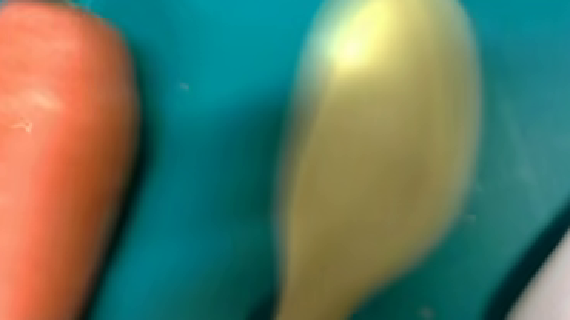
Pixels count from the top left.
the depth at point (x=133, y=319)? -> 10.2 centimeters.
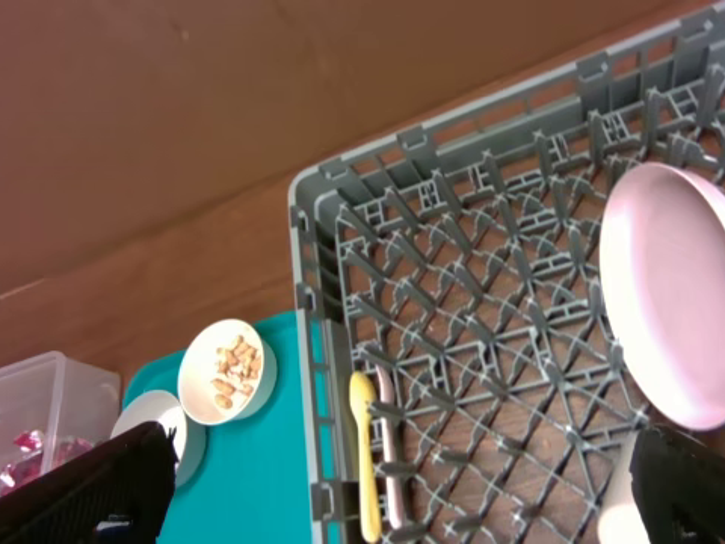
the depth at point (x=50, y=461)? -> 57.5 centimeters.
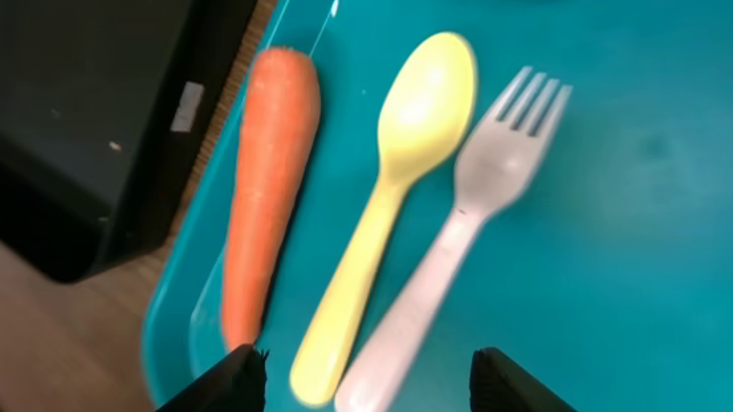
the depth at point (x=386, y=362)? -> 17.2 centimeters.
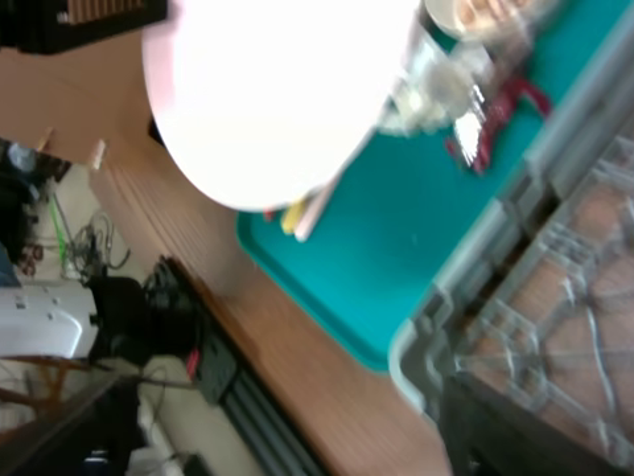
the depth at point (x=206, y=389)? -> 51.4 centimeters.
